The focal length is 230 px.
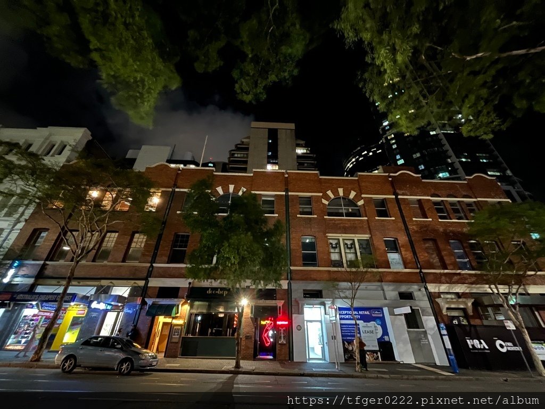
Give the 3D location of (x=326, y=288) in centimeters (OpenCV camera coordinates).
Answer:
(389, 608, 1658)

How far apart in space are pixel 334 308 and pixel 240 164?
131ft

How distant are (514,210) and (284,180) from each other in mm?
17034

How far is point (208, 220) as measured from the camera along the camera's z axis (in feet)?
44.0

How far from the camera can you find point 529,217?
15.3 metres

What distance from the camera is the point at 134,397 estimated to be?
21.2 feet

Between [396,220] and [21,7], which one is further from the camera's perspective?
[396,220]

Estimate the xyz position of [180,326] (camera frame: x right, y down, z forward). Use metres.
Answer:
(-6.41, 8.53, 16.06)

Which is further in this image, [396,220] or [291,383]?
[396,220]

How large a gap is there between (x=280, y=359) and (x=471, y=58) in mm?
17099

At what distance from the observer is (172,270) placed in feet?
57.0

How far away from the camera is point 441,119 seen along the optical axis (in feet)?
26.9

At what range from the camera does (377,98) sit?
7.89 m

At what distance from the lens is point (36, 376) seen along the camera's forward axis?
8961mm

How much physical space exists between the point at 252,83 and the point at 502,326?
804 inches

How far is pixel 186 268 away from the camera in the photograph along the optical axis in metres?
13.2

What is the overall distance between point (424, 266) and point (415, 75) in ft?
51.9

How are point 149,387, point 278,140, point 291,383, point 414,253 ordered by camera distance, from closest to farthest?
1. point 149,387
2. point 291,383
3. point 414,253
4. point 278,140

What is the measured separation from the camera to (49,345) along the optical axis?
1598 cm

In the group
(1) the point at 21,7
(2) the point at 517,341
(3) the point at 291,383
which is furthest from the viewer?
(2) the point at 517,341

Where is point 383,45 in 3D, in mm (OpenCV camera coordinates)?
(2974, -4273, 6164)

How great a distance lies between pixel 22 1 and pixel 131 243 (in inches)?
697
